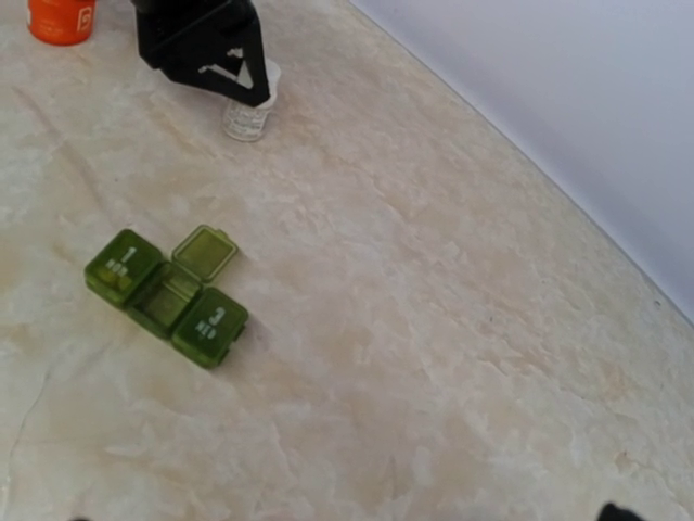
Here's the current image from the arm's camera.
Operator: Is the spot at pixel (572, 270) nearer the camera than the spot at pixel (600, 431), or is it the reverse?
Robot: the spot at pixel (600, 431)
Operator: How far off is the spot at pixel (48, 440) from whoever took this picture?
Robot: approx. 247 mm
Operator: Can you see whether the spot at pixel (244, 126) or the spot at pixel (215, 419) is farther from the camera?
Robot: the spot at pixel (244, 126)
